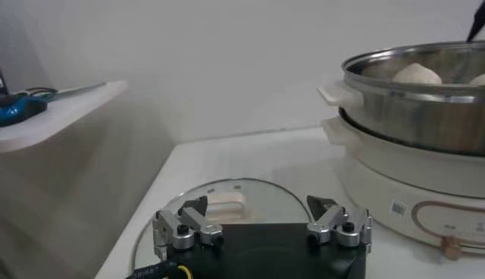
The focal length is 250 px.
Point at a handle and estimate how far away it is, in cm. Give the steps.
Location: (341, 96)
Endpoints: (320, 94), (361, 94)
Span in the image = 361 − 320 = 41 px
Actual span ≈ 5.8 cm
Distance from the camera = focal length × actual span / span in the image = 250 × 5.8 / 41 = 35.4 cm
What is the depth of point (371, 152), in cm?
33.3
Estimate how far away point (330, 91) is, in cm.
36.0
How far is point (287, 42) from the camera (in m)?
0.61
